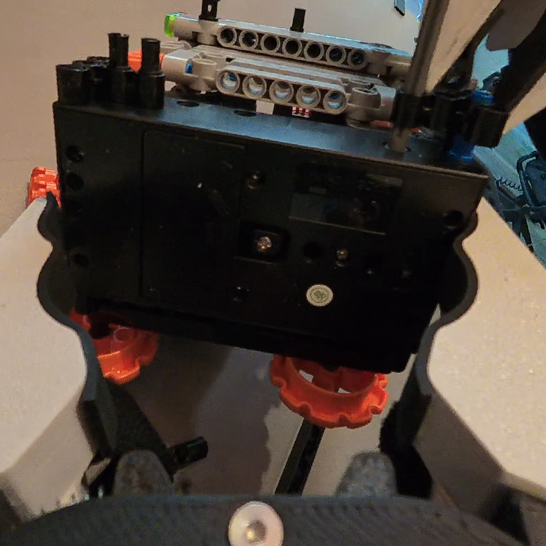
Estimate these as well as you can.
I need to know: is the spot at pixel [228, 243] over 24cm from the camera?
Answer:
no
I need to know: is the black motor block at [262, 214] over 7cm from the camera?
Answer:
yes
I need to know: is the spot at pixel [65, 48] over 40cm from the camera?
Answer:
no
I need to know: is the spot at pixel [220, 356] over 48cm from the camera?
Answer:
no
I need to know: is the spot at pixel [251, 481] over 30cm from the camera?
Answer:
no
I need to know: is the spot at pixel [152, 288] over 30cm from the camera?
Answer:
no
